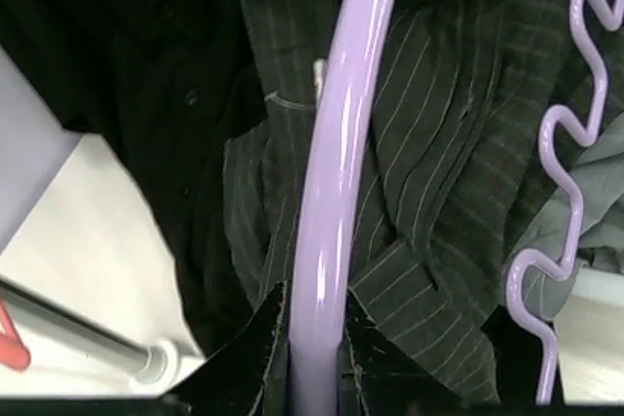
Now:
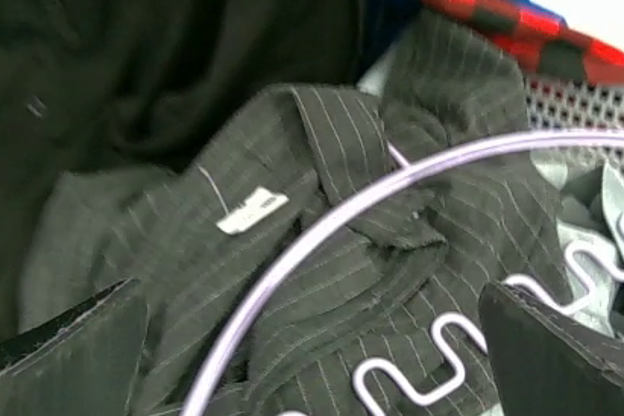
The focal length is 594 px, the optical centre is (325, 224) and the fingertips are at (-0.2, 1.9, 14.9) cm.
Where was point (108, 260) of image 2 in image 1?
[265, 181]
